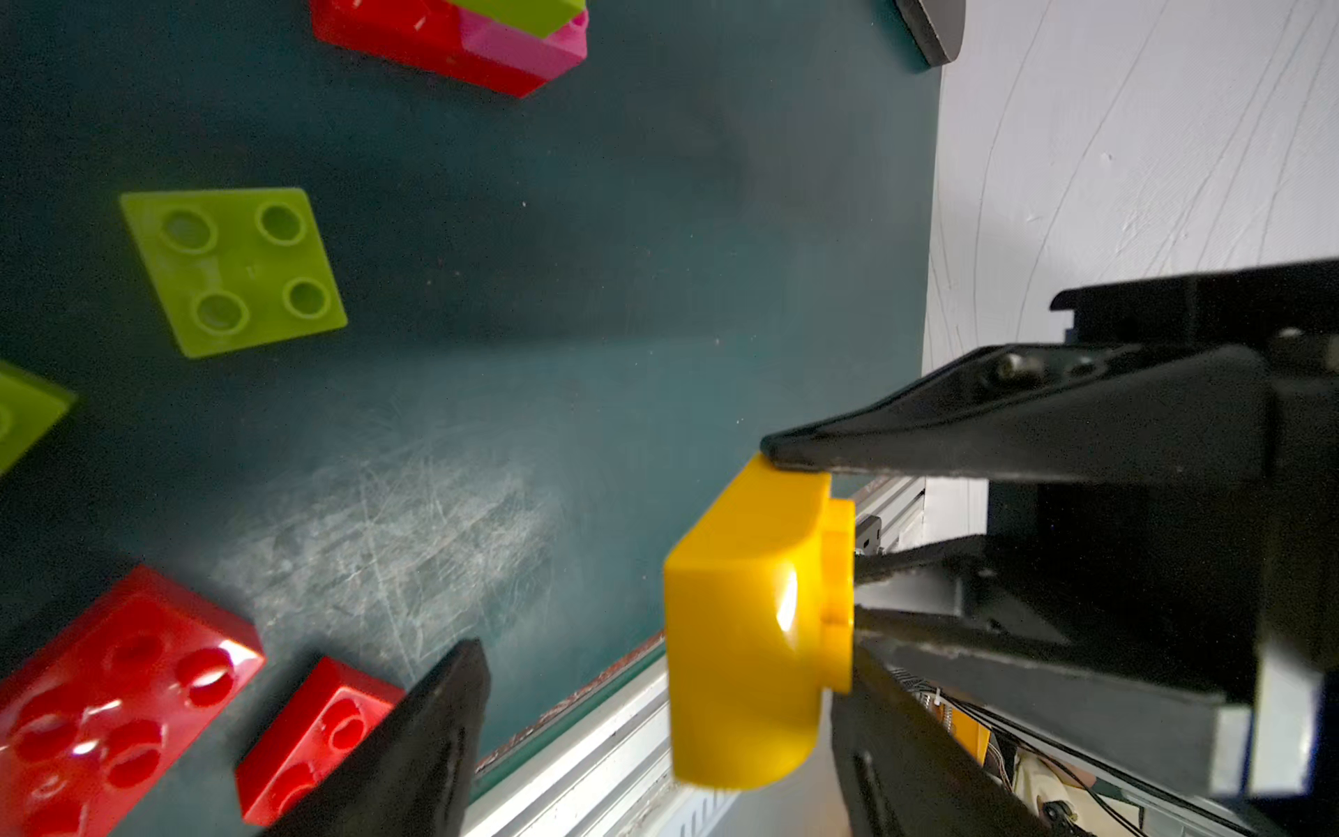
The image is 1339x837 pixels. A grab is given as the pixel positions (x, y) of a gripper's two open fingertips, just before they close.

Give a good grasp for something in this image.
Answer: [[73, 294], [363, 259]]

